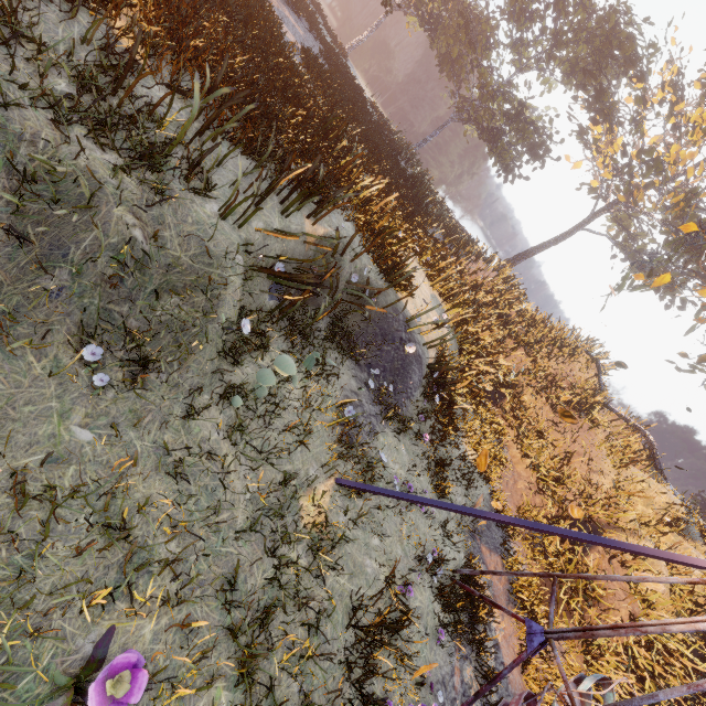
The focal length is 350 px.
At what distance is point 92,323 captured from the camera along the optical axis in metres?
3.85

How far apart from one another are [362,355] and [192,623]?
633 centimetres

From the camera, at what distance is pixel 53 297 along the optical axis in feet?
11.7

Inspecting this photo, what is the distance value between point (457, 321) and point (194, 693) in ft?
40.3

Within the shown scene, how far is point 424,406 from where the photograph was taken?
32.0 feet

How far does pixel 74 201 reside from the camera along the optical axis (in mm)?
3641

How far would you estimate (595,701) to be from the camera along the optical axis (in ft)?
31.2

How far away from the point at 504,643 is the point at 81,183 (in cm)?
1173

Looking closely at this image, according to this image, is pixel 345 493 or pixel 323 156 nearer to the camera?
pixel 345 493

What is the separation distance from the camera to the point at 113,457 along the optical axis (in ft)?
11.8

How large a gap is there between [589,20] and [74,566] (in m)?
40.6

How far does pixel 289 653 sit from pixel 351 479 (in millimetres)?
2458

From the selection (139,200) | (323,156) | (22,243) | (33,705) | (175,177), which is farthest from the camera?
(323,156)

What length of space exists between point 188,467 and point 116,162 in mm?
3425

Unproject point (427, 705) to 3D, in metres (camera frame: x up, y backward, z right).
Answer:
(-5.30, -5.30, 1.12)

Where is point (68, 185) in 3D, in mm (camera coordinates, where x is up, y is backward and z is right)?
(1725, -3643, -2931)

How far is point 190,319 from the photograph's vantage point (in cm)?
452

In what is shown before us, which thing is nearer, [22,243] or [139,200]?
[22,243]

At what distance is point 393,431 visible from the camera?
818 centimetres

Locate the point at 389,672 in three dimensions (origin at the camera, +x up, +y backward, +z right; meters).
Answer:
(-4.57, -5.05, 0.53)

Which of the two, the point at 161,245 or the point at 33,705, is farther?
the point at 161,245

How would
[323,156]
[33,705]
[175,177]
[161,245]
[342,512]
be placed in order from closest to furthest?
[33,705]
[161,245]
[175,177]
[342,512]
[323,156]

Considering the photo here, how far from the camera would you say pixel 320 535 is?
16.2 feet
